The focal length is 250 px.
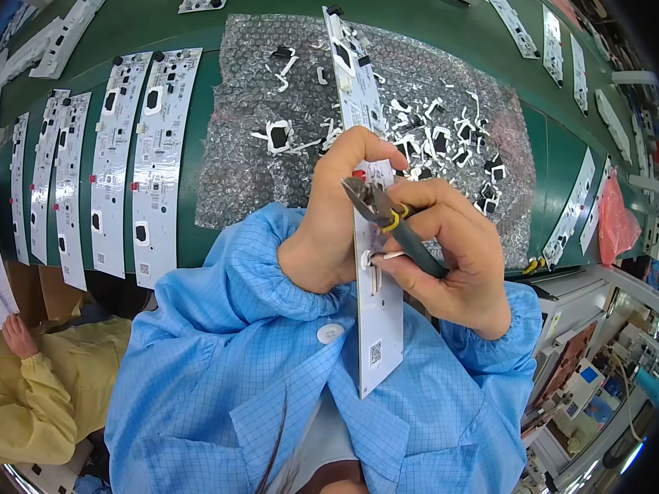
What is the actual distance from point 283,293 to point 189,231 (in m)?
0.192

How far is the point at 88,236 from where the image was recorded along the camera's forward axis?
252 mm

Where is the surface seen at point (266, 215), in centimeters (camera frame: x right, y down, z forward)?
(-4.6, -2.3, 18.1)

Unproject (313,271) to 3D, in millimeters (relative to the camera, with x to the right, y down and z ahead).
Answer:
(-11, 16, 169)

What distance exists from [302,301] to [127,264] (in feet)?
0.968

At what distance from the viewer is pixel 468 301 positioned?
146 millimetres

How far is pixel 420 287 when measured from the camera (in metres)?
0.152

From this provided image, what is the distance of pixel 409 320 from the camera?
0.234 meters

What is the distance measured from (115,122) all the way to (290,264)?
0.320 metres

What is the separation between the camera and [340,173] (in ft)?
0.469

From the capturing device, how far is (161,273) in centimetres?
29.0

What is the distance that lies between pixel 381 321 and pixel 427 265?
0.055 m

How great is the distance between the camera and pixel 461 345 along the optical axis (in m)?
0.234

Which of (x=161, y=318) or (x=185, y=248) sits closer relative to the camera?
(x=161, y=318)

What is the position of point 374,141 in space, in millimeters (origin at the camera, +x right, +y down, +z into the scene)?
(28, -63, 143)

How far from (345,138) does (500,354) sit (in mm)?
230

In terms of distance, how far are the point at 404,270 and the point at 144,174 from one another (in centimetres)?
31.7

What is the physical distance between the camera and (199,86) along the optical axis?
232mm

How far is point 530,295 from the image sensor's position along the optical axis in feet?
0.654
